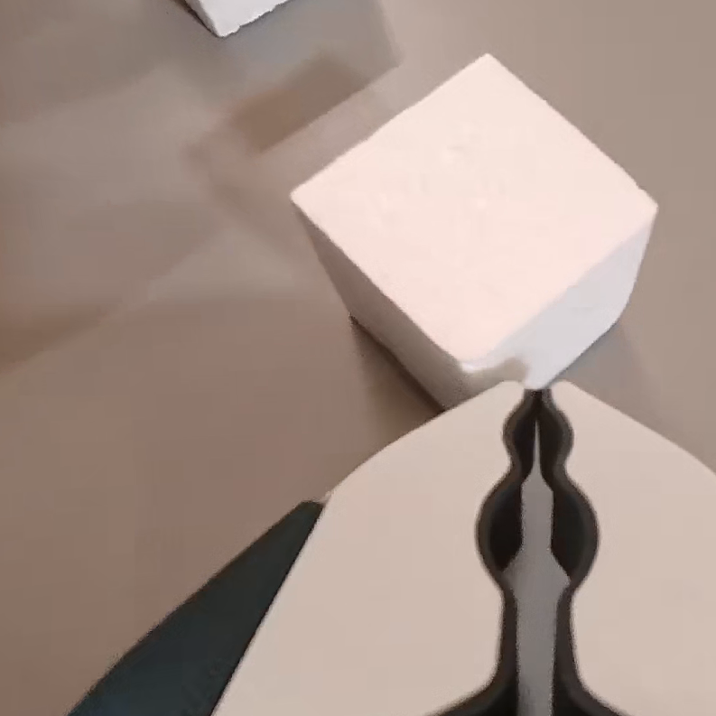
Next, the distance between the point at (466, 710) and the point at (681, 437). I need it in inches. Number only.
5

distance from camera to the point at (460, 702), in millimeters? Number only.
67

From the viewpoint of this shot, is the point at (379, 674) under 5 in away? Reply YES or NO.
YES

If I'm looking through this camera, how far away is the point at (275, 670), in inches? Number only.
3

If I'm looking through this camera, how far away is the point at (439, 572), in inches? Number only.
3

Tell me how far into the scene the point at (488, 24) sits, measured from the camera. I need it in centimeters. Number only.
21

